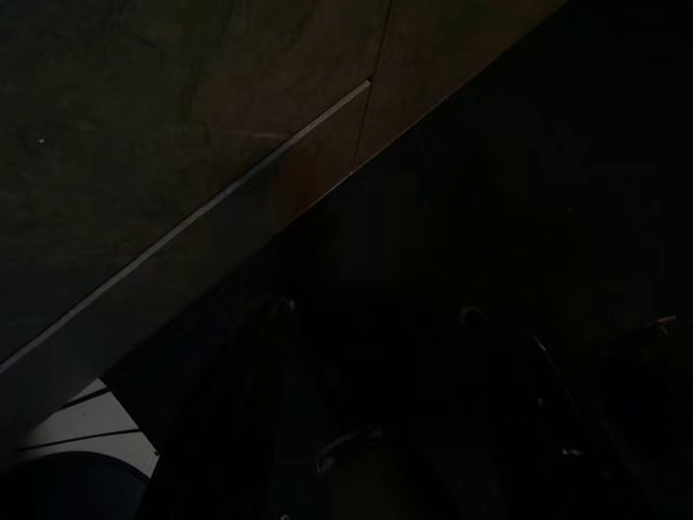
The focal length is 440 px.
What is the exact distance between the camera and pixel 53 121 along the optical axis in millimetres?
172

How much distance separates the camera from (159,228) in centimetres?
32.2

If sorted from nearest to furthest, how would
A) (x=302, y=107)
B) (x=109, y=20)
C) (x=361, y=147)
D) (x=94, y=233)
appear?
(x=109, y=20), (x=94, y=233), (x=302, y=107), (x=361, y=147)

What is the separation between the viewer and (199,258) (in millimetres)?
452

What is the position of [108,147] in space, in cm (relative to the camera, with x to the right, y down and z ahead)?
(-11.5, -5.2, 20.8)

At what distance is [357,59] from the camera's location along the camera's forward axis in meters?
0.330

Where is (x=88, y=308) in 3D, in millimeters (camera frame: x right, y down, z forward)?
(-207, 41, 347)

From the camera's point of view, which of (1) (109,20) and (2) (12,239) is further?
(2) (12,239)

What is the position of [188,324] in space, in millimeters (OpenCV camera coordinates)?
(-242, 102, 662)

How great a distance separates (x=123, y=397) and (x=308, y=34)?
596 millimetres

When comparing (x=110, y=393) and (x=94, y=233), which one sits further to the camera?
(x=110, y=393)

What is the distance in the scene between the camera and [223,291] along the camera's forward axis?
0.673m

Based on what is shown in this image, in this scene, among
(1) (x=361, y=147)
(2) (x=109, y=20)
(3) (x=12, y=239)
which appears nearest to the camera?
(2) (x=109, y=20)

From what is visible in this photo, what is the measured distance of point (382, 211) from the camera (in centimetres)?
71.0

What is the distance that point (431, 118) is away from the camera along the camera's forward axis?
0.738 metres

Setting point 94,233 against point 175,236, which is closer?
point 94,233

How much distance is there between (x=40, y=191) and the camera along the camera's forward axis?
19.7 cm

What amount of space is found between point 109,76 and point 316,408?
1.871 ft

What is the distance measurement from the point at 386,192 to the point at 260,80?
0.471 metres

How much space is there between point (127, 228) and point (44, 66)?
5.88 inches

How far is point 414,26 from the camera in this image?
352 millimetres

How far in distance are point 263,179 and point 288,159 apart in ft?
0.096
